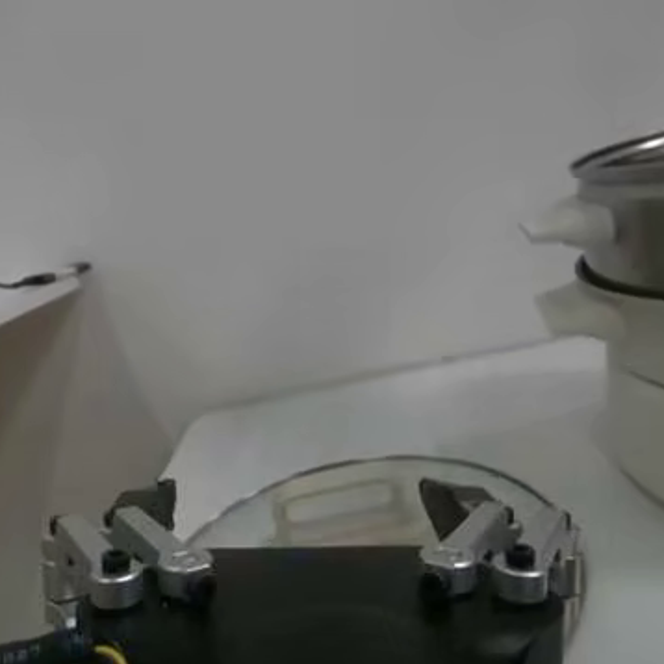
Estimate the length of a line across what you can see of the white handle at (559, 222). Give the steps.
Real span ≈ 5.2 cm
Edge pixels: (522, 222), (612, 222)
Apparent span = 612 - 522 = 90 px
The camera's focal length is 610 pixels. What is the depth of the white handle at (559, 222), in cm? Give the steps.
Distance = focal length × real span / apparent span = 610 × 5.2 / 90 = 35.2 cm
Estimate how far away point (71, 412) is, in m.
0.822
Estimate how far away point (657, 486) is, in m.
0.375
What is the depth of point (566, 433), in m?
0.503
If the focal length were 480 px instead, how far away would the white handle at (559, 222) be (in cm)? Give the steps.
Distance = focal length × real span / apparent span = 480 × 5.2 / 90 = 27.7 cm
